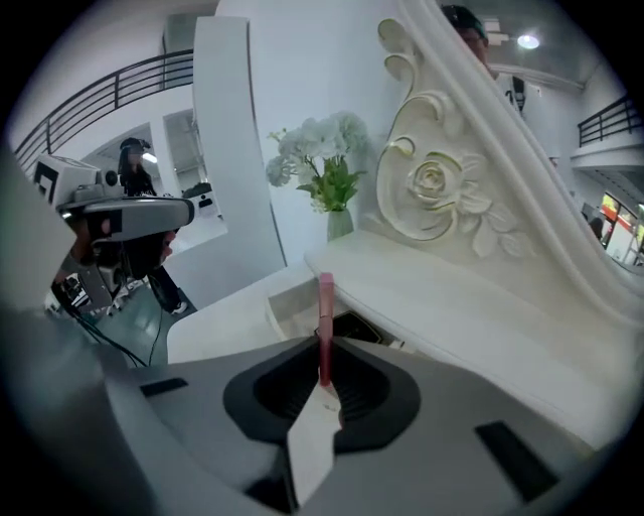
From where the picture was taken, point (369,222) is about 24.9 cm away.
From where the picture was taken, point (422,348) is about 9.7 cm away.
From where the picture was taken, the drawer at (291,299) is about 20.5 cm away.
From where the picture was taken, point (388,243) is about 22.4 cm away.
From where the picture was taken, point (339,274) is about 17.4 cm away.
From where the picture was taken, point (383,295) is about 14.0 cm away.
